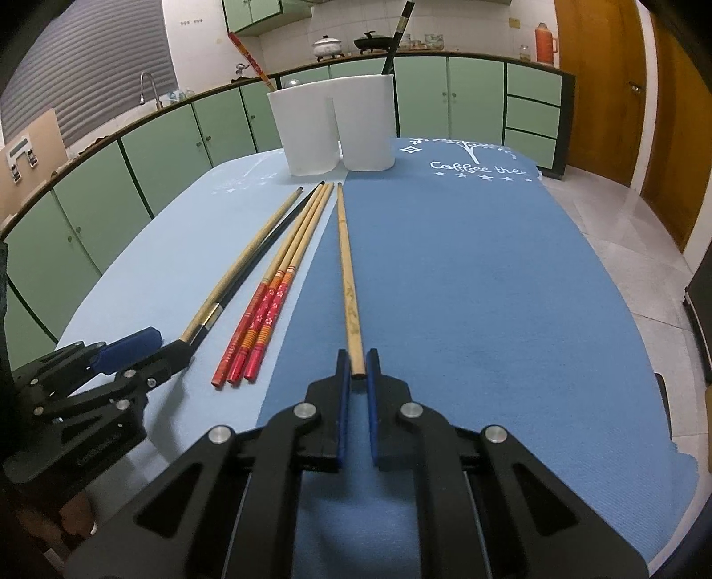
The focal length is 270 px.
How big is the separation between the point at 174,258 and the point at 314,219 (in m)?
0.158

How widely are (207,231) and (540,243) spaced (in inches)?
13.03

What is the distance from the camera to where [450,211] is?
23.0 cm

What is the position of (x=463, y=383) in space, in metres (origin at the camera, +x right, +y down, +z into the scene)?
(0.053, 0.045, 0.121)

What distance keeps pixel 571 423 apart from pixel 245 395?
0.171 metres

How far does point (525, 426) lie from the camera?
0.099 m

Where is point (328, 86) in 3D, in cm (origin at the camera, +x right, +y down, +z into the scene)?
(-3.1, -22.9, 24.1)

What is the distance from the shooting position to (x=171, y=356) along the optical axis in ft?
0.432

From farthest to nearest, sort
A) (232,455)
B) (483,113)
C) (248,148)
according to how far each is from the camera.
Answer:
(248,148) → (483,113) → (232,455)

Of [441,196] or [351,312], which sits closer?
[351,312]

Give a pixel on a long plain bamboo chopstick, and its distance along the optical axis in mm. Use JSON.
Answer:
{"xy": [346, 271], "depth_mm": 177}

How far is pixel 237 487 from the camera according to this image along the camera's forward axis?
5.6cm

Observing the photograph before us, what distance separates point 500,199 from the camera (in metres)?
0.240

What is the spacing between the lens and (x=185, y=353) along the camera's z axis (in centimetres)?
14.1

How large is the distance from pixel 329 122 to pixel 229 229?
17.3cm

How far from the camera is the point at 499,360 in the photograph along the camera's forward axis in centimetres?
12.6

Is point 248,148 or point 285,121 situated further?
point 248,148

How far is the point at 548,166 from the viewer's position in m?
1.362

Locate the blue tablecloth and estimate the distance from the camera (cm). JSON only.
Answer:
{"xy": [489, 285], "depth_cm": 16.4}

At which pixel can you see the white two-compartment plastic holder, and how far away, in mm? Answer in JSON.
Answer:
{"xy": [334, 129], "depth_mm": 295}
